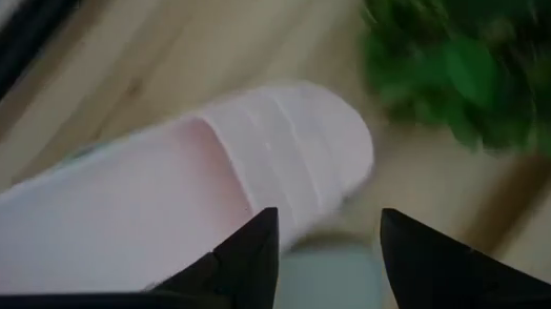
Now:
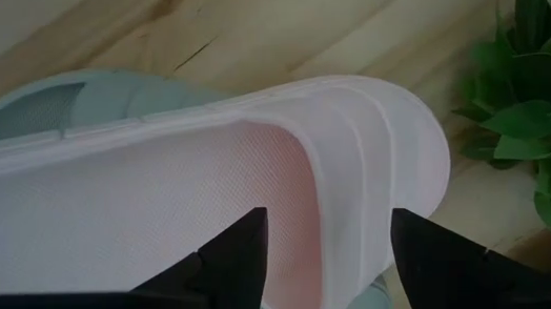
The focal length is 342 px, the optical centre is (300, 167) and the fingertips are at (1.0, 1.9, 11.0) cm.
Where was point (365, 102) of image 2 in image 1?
[265, 95]
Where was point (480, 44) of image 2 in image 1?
[364, 33]
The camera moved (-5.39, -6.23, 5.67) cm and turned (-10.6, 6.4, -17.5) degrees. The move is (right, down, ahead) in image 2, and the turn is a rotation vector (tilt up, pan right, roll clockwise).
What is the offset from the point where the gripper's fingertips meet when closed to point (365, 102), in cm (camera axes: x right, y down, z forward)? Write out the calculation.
In image 1: (265, 95)
Lens distortion: small
Corrected for the turn = (265, 95) rotated by (10.6, -6.4, 17.5) degrees = (258, 11)
Disparity in x = 258 - 365 = -107 px
Pixels from centre = 258 - 300 = -42 px
Depth = (focal length × move right - pixels from centre × move ahead) / disparity = (342 × (-5.39) - (-42) × 5.67) / (-107) = (-1843.38 - (-238.14)) / (-107) = -1605.24 / (-107) = 15.0 cm
Right of the camera = (x - centre x) × depth / focal length = (365 - 300) × 15.0 / 342 = 2.9 cm
Down from the camera = (y - centre y) × depth / focal length = (102 - 167) × 15.0 / 342 = -2.9 cm
From the fingertips = (right, down, depth) - fingertips = (2.9, -2.9, 15.0) - (1.0, 1.9, 11.0) = (1.9, -4.8, 4.0) cm
Between the fingers? no
